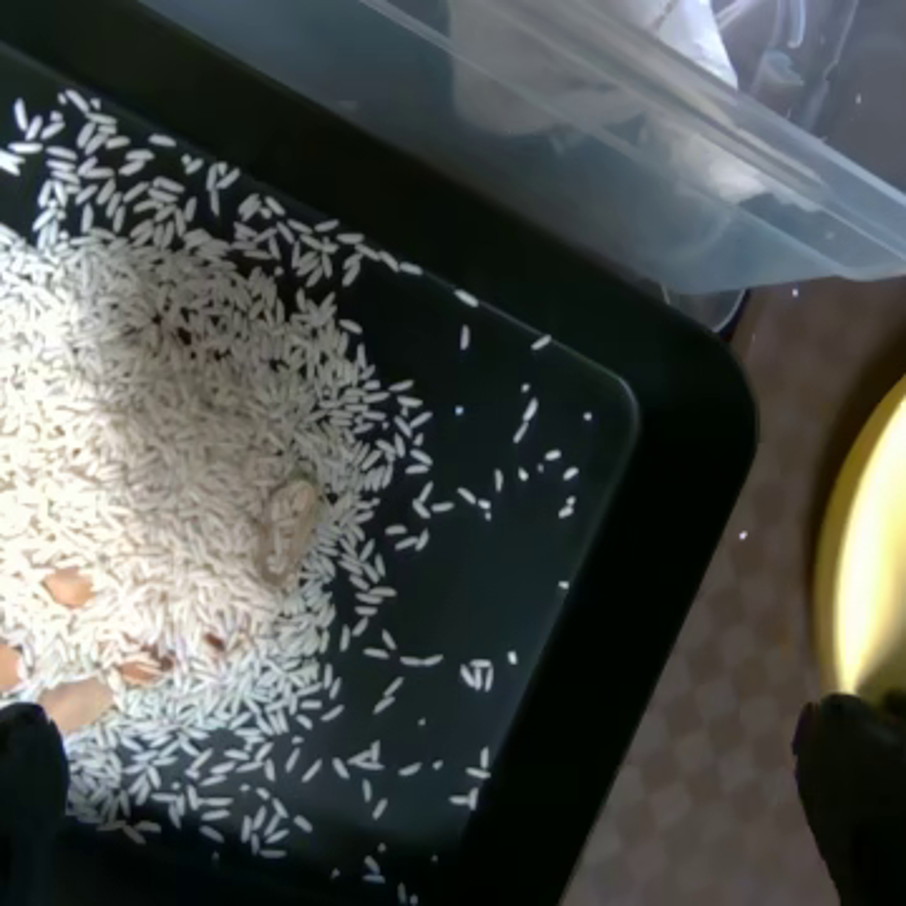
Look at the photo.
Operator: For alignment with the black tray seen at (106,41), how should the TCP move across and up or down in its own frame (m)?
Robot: It's 0.070 metres left and 0.075 metres up.
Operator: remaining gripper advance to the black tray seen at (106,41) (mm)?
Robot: Close to 131 millimetres.
